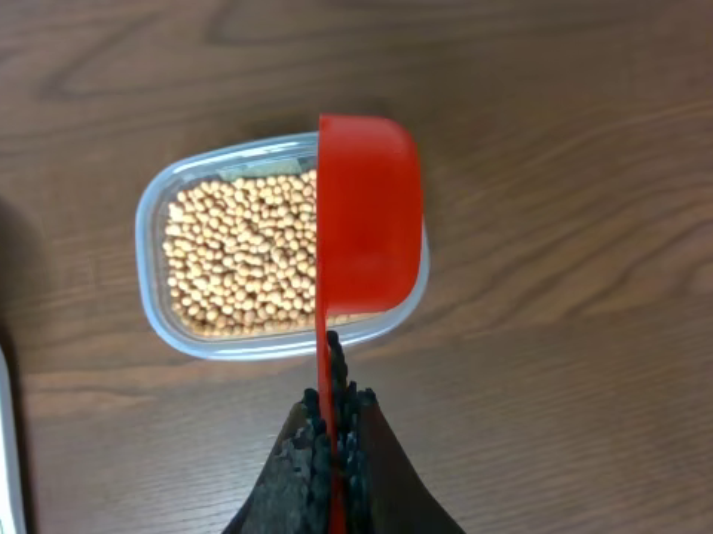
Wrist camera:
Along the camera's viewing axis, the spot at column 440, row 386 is 0.325 m out.
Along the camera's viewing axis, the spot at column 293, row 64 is 0.351 m out.
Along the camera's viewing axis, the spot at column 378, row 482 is 0.063 m out.
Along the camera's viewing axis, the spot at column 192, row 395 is 0.326 m out.
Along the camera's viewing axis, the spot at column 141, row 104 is 0.350 m out.
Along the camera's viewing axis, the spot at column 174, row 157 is 0.345 m out.
